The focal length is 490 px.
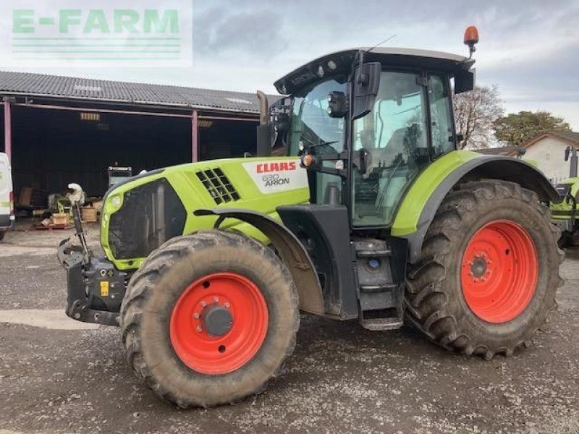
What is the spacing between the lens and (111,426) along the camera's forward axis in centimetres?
289

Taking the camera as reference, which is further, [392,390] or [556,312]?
[556,312]

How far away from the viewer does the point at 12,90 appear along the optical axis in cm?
1410

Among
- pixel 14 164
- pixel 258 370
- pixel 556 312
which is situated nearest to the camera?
pixel 258 370

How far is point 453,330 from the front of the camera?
3.70 metres

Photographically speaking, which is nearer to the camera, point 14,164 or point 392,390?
point 392,390

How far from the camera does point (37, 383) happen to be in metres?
3.54

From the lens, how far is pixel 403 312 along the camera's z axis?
3.84 metres

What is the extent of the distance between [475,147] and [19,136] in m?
31.4

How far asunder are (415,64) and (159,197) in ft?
7.43

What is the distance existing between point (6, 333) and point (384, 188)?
3.84 m

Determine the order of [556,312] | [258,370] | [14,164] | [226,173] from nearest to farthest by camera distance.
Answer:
[258,370], [226,173], [556,312], [14,164]

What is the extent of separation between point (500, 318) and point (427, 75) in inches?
82.2

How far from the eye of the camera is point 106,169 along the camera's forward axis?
23.8m

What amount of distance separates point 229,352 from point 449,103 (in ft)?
9.11

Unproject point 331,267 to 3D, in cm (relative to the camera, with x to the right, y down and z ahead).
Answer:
(30, 37, 352)

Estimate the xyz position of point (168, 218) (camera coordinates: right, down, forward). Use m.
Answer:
(-0.87, 0.01, 3.55)

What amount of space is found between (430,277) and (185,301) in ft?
5.94

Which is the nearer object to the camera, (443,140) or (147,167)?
(443,140)

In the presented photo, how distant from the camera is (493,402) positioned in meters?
3.20

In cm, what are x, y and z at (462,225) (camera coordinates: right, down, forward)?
(132, 6, 373)

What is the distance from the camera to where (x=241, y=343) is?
10.6 ft

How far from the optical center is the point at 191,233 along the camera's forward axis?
3176 millimetres
